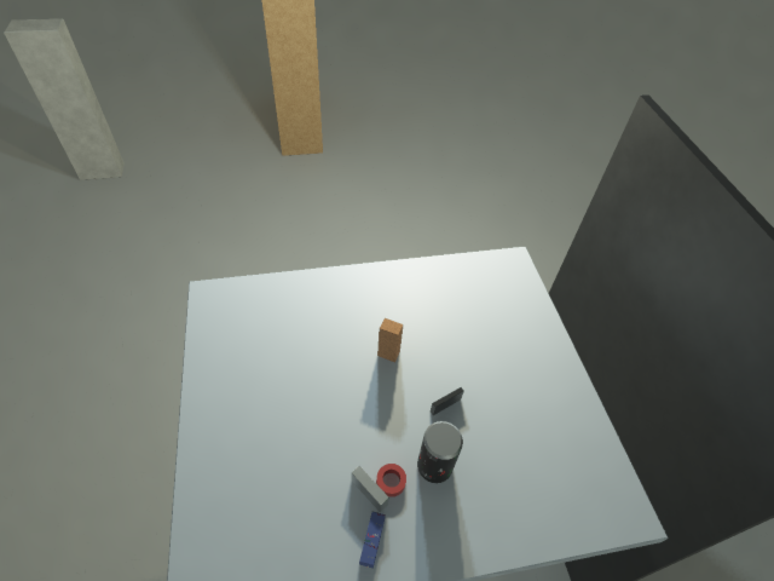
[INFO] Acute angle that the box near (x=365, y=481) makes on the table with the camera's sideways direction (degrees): 46
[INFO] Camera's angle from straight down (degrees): 39
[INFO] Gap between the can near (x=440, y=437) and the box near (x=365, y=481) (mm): 78
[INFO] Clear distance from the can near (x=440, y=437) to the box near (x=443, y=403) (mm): 66
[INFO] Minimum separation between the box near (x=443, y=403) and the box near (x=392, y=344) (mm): 130
